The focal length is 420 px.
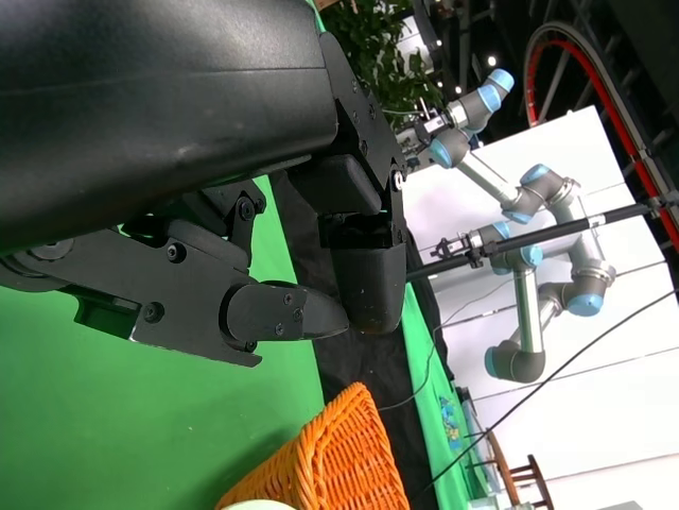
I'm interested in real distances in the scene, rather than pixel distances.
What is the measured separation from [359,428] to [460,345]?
1744mm

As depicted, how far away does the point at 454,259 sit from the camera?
2.694 ft

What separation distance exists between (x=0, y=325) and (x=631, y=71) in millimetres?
5314

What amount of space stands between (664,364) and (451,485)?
63.62 inches

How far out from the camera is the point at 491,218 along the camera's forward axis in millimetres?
2063

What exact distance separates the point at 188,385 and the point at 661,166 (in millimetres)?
5036

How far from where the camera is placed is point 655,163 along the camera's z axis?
4.034 metres

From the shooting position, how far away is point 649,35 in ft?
11.592

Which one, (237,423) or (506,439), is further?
(506,439)

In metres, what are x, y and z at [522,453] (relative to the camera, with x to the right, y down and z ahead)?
(0.830, 0.922, 1.926)

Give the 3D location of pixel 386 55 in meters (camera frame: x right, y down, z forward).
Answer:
(0.422, -2.050, 4.228)

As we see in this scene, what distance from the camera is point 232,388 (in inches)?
12.82

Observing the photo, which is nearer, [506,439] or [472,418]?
[472,418]

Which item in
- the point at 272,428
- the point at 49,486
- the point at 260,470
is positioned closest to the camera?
the point at 49,486

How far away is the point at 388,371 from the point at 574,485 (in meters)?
1.558

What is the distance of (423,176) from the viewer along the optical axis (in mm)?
2118

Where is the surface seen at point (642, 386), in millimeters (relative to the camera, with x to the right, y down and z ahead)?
(1338, 585, 1844)

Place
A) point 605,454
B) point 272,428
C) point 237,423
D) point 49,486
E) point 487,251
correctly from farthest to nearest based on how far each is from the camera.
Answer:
point 605,454
point 487,251
point 272,428
point 237,423
point 49,486

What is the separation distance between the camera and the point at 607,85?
4348 mm

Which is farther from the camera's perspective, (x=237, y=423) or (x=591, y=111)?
(x=591, y=111)

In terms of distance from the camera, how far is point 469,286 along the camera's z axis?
1957 millimetres

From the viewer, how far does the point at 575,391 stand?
192.5 centimetres

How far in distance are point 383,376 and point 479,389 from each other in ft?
4.511
